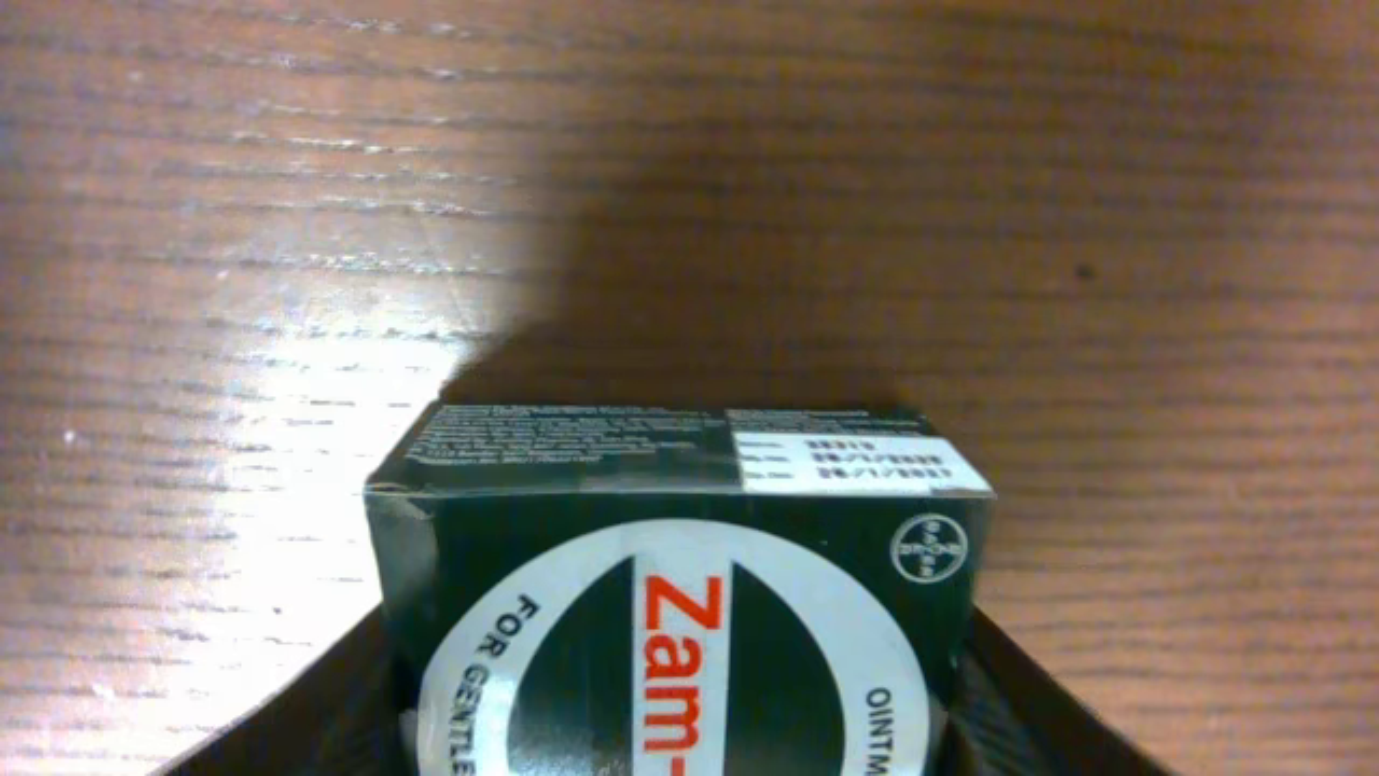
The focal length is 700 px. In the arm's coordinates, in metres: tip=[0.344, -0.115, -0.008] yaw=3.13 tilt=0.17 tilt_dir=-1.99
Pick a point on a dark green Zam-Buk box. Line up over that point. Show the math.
Dark green Zam-Buk box: at (677, 578)
Where the gripper would land: (679, 616)
Gap right in the image ≈ -0.001 m
Gap up in the image ≈ 0.024 m
Image right, in the arm's axes = (cos(yaw), sin(yaw)) = (cos(3.13), sin(3.13)) = (-1.000, 0.012)
Image up, in the arm's axes = (-sin(yaw), cos(yaw)) = (-0.012, -1.000)
Move = gap right * image right + gap up * image up = -0.001 * (-1.000, 0.012) + 0.024 * (-0.012, -1.000) = (0.001, -0.024) m
Goal = tip + move = (0.344, -0.115) + (0.001, -0.024) = (0.345, -0.139) m
Distance to move = sqrt(0.001^2 + (-0.024)^2) = 0.024 m
Lined up to begin with (within 0.02 m)? 0.024 >= 0.02, so no
